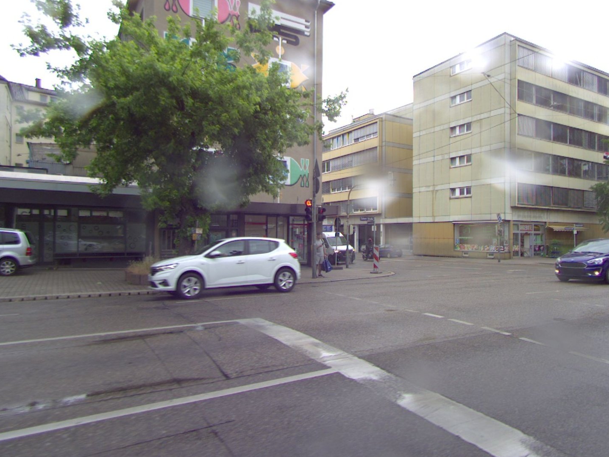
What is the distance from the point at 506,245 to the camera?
123ft

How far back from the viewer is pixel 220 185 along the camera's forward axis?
14.7 metres

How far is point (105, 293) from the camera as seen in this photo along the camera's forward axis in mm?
11324

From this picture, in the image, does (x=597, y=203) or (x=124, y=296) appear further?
(x=597, y=203)

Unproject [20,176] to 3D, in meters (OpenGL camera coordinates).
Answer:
(-12.37, 2.20, -18.19)

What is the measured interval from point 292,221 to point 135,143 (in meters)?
13.0

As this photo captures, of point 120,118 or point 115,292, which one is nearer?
point 115,292

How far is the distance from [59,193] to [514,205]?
3571cm

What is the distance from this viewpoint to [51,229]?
19.1m

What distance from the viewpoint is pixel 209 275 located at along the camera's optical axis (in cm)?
1061

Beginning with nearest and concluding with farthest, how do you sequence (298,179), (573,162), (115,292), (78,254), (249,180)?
(115,292) < (249,180) < (78,254) < (298,179) < (573,162)

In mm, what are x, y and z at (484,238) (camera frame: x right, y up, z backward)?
(18176, -981, -42111)

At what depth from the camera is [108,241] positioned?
19550 millimetres

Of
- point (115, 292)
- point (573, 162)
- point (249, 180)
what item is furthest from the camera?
point (573, 162)

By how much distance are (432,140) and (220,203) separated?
34625 millimetres

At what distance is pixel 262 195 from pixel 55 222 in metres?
10.4

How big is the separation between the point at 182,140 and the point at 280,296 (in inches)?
234

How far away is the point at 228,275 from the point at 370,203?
43.0m

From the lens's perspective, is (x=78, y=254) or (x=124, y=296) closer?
(x=124, y=296)

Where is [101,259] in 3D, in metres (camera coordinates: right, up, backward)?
(-9.67, -1.41, -19.91)

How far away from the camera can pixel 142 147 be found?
13424mm

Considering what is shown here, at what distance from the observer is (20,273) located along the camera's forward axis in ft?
49.3

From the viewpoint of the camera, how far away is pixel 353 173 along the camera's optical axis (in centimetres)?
5543
